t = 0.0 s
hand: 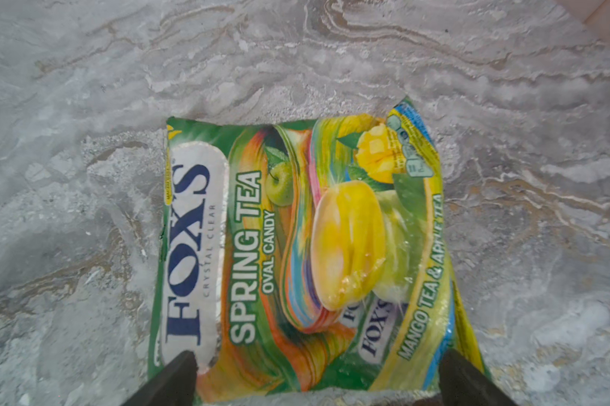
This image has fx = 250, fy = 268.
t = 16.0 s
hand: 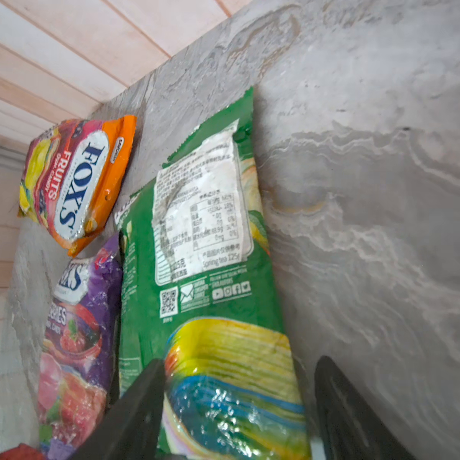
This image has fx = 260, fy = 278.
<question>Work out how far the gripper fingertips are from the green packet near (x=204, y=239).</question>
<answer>5.2 centimeters.</answer>
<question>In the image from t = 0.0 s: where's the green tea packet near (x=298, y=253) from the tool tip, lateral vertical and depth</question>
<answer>Left: 0.7 centimeters; up: 2.9 centimeters; forward: 2.7 centimeters.</answer>
